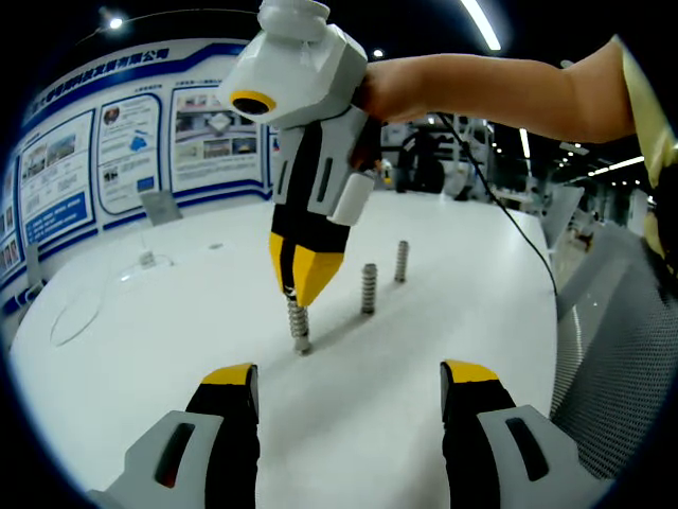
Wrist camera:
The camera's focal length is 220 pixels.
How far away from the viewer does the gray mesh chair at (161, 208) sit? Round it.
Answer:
Maybe 110cm.
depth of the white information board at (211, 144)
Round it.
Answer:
Approximately 160cm.
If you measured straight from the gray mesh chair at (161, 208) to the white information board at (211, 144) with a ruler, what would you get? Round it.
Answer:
About 88cm.
